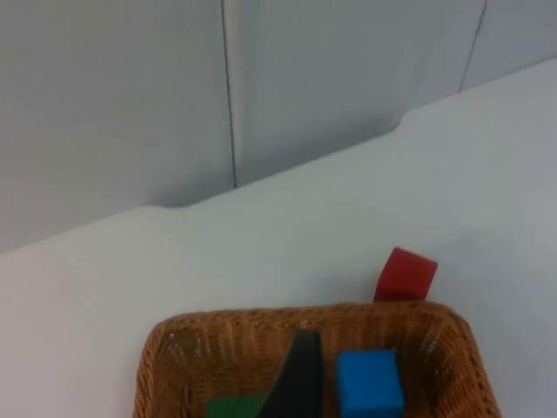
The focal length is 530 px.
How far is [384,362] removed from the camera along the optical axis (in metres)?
0.463

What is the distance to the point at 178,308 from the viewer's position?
570mm

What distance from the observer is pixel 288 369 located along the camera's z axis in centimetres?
9.4

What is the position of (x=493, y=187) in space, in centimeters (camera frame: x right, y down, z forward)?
(28.0, -4.1, 71.4)

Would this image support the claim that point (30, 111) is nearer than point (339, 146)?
Yes

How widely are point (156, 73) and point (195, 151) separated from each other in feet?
0.403

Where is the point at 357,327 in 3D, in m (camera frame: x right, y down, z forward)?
(0.071, 0.102, 0.501)

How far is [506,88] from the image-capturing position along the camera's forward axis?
879 millimetres

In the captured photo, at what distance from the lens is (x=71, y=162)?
58.1 centimetres

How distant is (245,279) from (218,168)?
17.4cm

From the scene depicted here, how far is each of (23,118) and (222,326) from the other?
0.278 metres

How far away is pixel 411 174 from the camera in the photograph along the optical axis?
0.728 metres

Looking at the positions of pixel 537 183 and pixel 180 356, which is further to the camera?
pixel 537 183

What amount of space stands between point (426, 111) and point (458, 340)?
0.450 m

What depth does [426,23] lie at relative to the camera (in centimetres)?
72.3

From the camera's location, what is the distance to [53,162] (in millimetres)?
570

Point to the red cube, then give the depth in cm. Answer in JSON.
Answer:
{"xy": [406, 275], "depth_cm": 54.6}

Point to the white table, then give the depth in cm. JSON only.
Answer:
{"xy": [262, 252], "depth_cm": 62.6}

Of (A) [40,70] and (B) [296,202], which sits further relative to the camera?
(B) [296,202]
